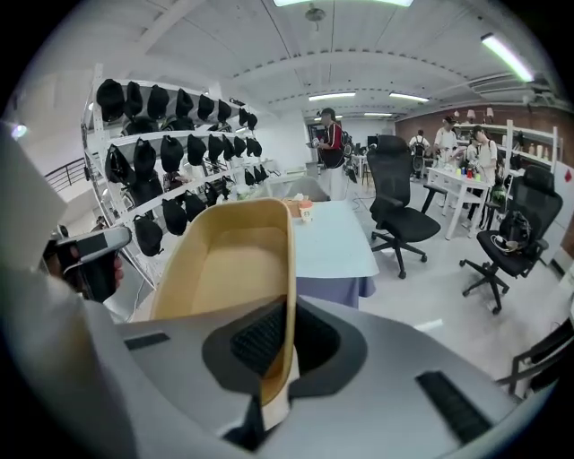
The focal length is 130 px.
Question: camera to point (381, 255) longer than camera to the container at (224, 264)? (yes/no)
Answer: yes

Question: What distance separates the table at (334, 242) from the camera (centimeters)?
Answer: roughly 58.9 centimeters

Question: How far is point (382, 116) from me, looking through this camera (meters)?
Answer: roughly 3.786 meters

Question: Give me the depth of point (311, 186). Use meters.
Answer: roughly 1.393 meters

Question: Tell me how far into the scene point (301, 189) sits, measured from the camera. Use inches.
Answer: roughly 56.4 inches

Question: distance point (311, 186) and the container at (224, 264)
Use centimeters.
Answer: roughly 136.5 centimeters

